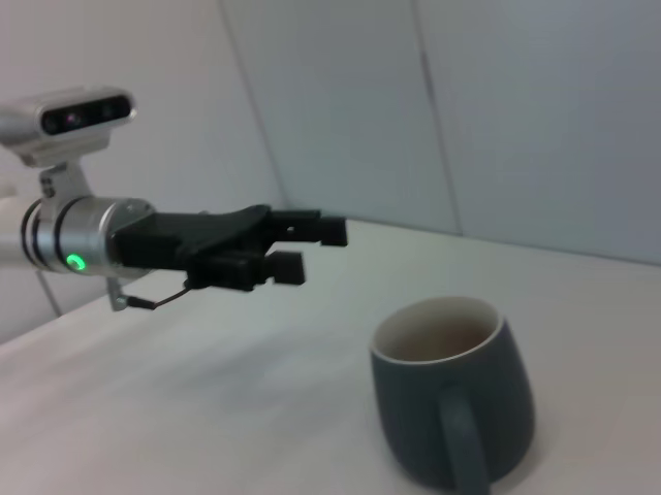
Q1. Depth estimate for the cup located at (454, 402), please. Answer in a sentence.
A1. In camera coordinates, the cup located at (454, 402) has a depth of 33.1 centimeters.

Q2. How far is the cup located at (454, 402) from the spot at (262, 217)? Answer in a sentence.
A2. The actual distance between the cup located at (454, 402) and the spot at (262, 217) is close to 17.9 centimeters.

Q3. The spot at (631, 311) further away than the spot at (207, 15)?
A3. no

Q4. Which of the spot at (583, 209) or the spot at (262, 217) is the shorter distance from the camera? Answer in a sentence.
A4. In this photo, of the spot at (583, 209) and the spot at (262, 217), the one closer to the camera is the spot at (262, 217).

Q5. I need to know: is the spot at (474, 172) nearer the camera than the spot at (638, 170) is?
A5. no

